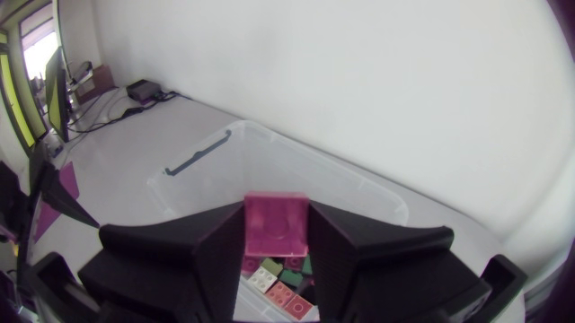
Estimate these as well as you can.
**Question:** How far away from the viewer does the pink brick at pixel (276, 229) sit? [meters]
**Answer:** About 0.098 meters from the camera.

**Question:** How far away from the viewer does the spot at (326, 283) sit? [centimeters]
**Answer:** 6.1 centimeters or so.

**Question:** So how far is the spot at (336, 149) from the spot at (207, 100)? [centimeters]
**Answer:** It comes to 50.5 centimeters.

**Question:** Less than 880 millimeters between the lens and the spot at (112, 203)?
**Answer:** Yes.

